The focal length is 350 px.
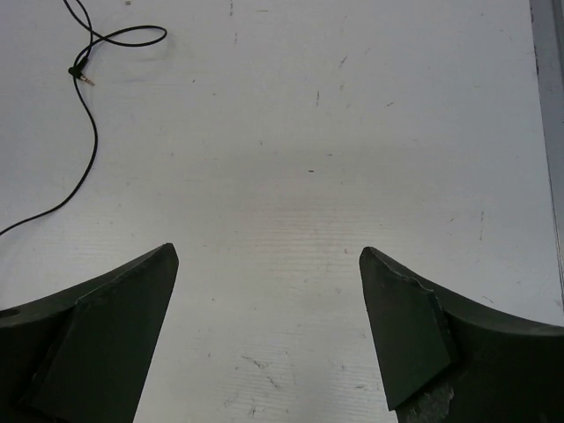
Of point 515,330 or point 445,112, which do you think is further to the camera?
point 445,112

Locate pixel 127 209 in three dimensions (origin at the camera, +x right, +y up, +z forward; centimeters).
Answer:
(-13.8, 0.7, 30.5)

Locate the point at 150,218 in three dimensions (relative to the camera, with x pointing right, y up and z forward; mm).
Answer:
(-115, -1, 301)

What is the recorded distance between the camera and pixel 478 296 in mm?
257

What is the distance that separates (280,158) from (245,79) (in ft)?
0.28

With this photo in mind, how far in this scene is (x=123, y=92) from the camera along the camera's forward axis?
331 mm

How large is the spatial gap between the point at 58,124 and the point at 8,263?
13.8cm

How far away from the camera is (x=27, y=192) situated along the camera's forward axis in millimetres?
320

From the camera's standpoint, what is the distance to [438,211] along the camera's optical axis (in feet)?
0.90

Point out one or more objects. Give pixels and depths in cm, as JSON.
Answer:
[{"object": "plug", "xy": [77, 74], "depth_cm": 33.8}]

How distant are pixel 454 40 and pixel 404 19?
4.9cm

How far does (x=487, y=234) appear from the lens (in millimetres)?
266

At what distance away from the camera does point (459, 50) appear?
301mm

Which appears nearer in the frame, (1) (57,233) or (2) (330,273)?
(2) (330,273)

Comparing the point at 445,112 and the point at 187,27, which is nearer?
the point at 445,112

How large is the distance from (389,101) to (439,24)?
0.09 meters

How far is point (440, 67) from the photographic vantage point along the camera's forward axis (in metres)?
0.30

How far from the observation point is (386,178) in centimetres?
28.4
